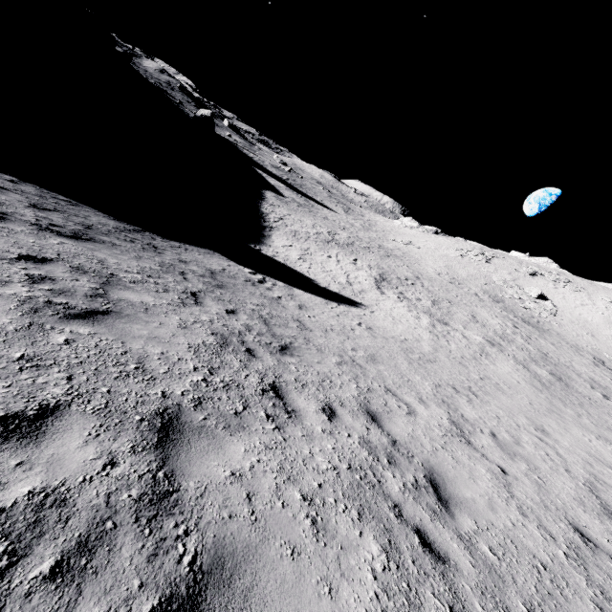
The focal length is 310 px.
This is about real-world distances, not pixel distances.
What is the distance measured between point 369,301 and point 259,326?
44.8 feet

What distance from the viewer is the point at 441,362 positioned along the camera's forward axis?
1389 cm

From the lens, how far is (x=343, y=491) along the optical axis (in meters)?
3.58

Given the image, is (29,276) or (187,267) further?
(187,267)

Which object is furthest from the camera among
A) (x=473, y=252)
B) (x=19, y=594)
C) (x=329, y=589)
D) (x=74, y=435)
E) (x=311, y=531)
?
(x=473, y=252)

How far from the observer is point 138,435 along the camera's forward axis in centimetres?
293

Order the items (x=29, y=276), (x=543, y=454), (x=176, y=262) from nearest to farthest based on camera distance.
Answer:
1. (x=29, y=276)
2. (x=543, y=454)
3. (x=176, y=262)

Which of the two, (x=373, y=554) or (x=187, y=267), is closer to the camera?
(x=373, y=554)

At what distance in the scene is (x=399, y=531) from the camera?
3.39 meters

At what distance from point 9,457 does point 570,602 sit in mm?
5888

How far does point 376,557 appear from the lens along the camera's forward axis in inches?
114

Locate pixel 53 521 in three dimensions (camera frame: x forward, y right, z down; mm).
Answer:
(1964, -1623, 1384)

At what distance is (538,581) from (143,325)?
6.41 m

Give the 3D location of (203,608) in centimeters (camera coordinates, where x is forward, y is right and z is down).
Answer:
(191, -64, 189)

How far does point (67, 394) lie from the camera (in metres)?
2.97

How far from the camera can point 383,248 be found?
45031 mm

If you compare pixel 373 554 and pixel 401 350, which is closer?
pixel 373 554

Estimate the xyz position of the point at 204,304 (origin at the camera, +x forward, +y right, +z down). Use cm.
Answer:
(781, -260, -4)

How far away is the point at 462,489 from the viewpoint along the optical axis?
16.2ft

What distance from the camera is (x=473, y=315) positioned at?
1060 inches

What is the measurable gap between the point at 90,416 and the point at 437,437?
6.34m

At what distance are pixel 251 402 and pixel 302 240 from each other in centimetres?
2662

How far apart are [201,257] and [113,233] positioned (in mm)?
3972
